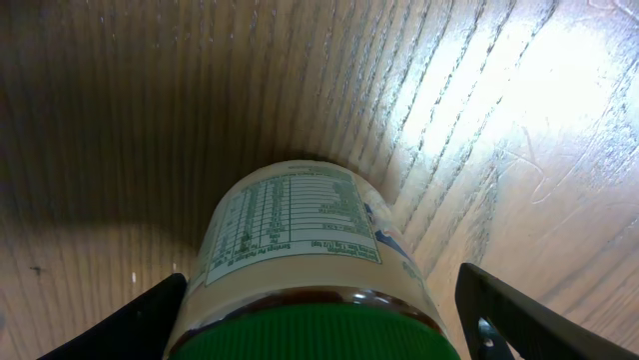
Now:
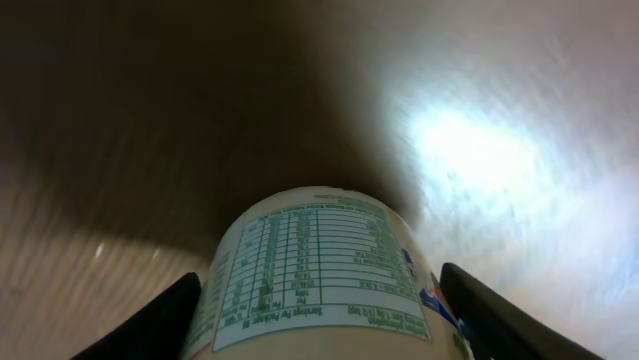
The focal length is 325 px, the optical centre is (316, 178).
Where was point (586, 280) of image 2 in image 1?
[584, 152]
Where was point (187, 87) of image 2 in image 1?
[127, 129]
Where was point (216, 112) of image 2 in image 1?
[157, 139]
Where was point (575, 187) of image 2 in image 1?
[507, 67]
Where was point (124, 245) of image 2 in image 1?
[151, 270]
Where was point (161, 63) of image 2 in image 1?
[101, 120]
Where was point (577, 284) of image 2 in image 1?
[577, 160]
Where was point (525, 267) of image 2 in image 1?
[507, 164]
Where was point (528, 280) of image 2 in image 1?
[519, 175]
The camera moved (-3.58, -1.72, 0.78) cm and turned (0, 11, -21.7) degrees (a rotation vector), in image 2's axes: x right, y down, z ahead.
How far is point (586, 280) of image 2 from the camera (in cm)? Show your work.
In image 1: (584, 152)
Lens distortion: small
Corrected for the turn = (584, 152) rotated by (0, -11, 21.7) degrees = (486, 233)
Parallax in x = 486 − 586 = -100 px
Pixels from centre = 486 − 316 = 170 px
Depth = (focal length × move right − pixels from centre × move ahead) ÷ parallax = (325 × (-3.58) − 170 × 0.78) ÷ (-100) = (-1163.5 − 132.6) ÷ (-100) = -1296.1 ÷ (-100) = 13.0 cm
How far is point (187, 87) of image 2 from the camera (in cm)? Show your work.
In image 1: (127, 129)
Lens distortion: small
Corrected for the turn = (127, 129) rotated by (0, -11, 21.7) degrees = (72, 34)
Parallax in x = 72 − 187 = -115 px
Pixels from centre = 72 − 316 = -244 px
Depth = (focal length × move right − pixels from centre × move ahead) ÷ parallax = (325 × (-3.58) − (-244) × 0.78) ÷ (-115) = (-1163.5 − (-190.32)) ÷ (-115) = -973.18 ÷ (-115) = 8.5 cm
